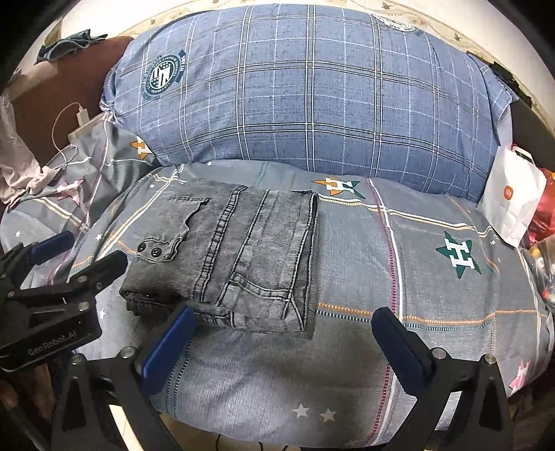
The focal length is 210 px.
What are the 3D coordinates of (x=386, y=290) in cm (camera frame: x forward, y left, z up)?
(24.8, -13.8, -6.1)

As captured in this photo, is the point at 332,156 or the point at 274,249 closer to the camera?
the point at 274,249

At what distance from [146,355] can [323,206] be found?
334mm

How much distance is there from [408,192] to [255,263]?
384 mm

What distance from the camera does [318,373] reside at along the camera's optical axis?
0.19 meters

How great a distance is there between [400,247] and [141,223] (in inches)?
17.48

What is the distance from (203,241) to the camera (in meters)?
0.25

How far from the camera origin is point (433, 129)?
0.34m

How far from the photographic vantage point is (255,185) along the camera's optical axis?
40.2cm

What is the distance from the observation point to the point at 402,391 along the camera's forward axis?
17.4 centimetres

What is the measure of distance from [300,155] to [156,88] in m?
0.43

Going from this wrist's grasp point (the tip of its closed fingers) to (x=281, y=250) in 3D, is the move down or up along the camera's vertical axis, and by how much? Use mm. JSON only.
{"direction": "up", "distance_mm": 28}

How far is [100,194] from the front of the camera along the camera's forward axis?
344mm

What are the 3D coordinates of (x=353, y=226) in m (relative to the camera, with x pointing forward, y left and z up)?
(0.323, -0.116, 0.026)

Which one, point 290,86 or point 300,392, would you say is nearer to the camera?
point 300,392

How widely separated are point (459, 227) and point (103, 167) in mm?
819

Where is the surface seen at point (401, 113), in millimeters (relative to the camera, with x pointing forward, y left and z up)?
(345, -262, 279)

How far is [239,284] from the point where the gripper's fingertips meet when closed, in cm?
10.1

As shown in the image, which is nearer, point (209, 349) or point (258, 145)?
point (209, 349)

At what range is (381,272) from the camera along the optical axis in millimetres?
265

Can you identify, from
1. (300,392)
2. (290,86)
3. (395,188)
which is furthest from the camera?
(395,188)

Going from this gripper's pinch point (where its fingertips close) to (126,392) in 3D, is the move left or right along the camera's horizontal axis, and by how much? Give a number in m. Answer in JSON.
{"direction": "left", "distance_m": 0.051}

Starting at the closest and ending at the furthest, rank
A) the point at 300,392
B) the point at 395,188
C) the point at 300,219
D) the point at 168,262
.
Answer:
the point at 300,392, the point at 168,262, the point at 300,219, the point at 395,188

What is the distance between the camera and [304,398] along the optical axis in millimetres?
178

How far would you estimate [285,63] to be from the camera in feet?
1.10

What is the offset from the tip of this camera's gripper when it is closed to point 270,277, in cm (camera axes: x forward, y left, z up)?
(10.3, 1.2, -0.2)

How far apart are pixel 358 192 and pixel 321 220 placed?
0.433 feet
